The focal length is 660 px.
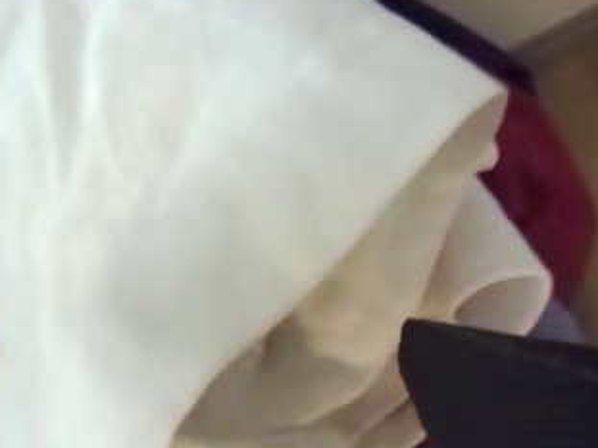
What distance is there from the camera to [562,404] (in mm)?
69

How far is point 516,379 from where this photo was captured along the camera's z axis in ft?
0.26

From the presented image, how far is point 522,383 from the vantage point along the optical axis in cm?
7.7

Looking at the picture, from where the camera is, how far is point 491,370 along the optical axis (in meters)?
0.08
